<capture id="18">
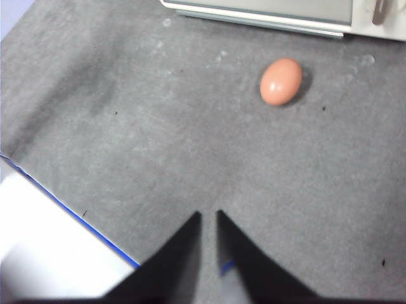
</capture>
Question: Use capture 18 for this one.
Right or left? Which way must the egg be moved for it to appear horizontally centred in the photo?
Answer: left

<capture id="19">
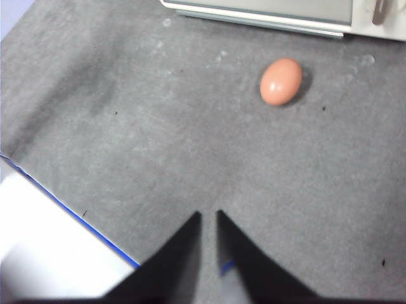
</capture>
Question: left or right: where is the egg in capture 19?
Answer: right

